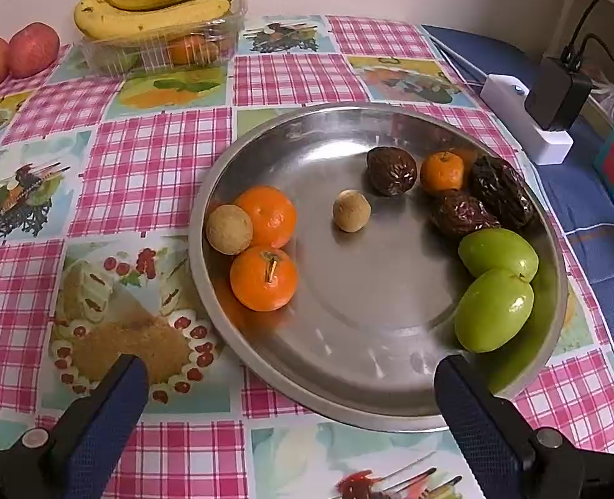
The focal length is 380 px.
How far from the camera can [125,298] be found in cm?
21.2

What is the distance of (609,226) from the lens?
0.892 feet

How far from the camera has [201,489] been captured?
152mm

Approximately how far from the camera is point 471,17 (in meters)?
0.477

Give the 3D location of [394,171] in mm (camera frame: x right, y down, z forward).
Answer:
(60, -53, 253)

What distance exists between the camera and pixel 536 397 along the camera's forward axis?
0.188 m

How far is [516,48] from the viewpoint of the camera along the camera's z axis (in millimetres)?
498

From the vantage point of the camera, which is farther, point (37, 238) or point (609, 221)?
point (609, 221)

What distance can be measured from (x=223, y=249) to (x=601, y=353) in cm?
26.6

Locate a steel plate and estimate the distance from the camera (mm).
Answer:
(353, 374), 197 mm

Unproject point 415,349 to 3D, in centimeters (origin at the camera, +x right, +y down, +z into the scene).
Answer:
(6.3, 5.7, 20.8)

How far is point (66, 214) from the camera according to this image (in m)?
0.246

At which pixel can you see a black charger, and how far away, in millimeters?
[549,104], 286 millimeters

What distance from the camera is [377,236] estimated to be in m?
0.251

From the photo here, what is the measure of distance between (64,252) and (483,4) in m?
0.631

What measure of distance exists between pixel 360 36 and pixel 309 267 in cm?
35.1

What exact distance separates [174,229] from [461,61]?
1.324 ft

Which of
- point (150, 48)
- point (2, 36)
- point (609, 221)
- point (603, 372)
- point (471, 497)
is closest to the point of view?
point (471, 497)

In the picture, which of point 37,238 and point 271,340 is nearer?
point 271,340
